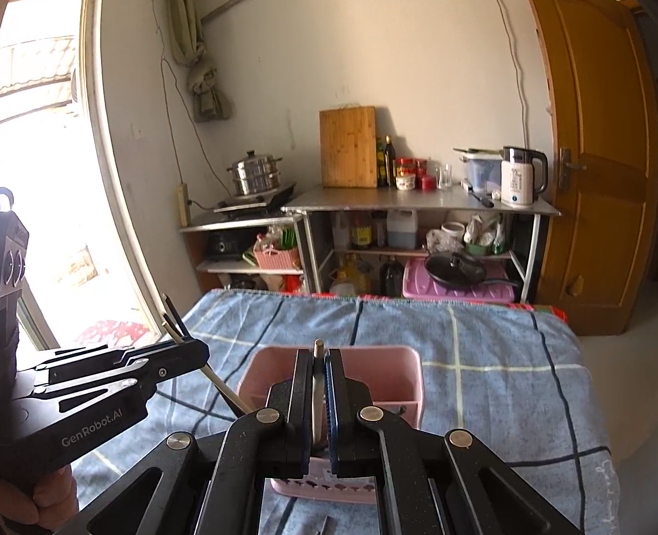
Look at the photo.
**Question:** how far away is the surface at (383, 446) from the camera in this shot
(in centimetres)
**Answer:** 6.2

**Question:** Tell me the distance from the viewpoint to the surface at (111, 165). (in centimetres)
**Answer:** 100.4

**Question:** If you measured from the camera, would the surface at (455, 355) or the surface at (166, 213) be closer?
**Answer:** surface at (455, 355)

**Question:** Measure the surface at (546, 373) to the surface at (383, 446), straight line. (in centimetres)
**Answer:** 40.8

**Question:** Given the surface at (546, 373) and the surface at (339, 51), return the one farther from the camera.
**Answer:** surface at (339, 51)

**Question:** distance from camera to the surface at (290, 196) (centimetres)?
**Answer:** 160.2

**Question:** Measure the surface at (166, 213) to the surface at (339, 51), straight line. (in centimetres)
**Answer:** 127.2

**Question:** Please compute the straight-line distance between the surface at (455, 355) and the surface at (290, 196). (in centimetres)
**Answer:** 138.9

